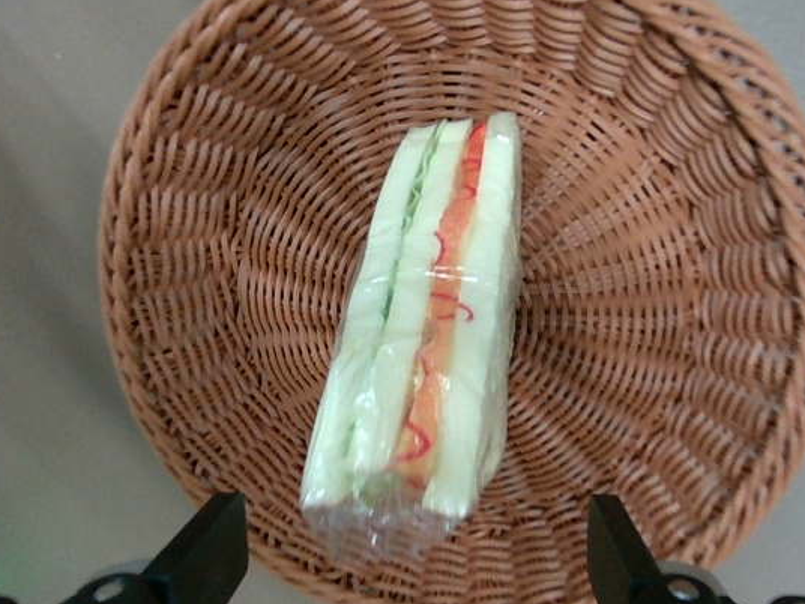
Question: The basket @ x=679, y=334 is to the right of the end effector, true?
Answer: Yes.

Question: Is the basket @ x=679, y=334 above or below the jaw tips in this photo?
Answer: Above.

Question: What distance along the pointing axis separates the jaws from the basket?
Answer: 9.3 cm.

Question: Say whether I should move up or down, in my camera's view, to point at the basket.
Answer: Up.

